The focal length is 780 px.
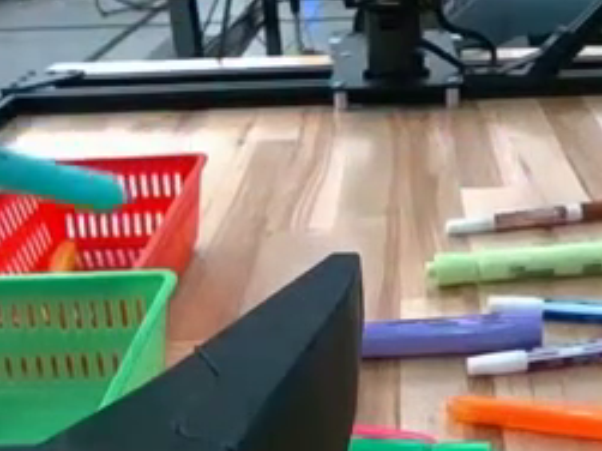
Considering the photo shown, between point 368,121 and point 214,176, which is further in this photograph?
point 368,121

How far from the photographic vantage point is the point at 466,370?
0.372 metres

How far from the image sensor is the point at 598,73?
72.6 centimetres

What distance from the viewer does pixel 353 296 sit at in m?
0.095

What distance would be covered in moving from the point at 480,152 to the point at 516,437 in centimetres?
33.1

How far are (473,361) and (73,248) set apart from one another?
0.924ft

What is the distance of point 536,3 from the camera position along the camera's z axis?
5.697 ft

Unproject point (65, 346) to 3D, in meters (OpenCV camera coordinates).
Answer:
(-0.105, 0.055, 0.387)

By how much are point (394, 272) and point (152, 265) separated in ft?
0.451

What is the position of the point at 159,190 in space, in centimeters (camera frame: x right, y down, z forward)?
(-8.8, -2.3, 52.2)

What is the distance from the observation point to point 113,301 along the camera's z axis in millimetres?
374

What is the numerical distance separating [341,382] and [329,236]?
0.427 metres

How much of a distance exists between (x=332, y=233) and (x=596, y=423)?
0.780 ft

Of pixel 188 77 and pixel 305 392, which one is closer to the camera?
pixel 305 392

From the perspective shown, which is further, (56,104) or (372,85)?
(56,104)

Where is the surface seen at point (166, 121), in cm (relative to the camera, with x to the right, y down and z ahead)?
(-12.2, -9.9, 76.0)

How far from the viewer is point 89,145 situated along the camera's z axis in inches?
28.40

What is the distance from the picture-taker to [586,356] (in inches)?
14.39

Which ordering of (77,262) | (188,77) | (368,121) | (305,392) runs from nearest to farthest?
(305,392) → (77,262) → (368,121) → (188,77)

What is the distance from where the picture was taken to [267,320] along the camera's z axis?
0.085 m

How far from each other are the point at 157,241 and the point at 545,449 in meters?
0.225

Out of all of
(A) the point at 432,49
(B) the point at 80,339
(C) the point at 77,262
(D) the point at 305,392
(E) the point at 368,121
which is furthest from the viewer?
(A) the point at 432,49

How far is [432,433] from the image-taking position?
34.2 centimetres
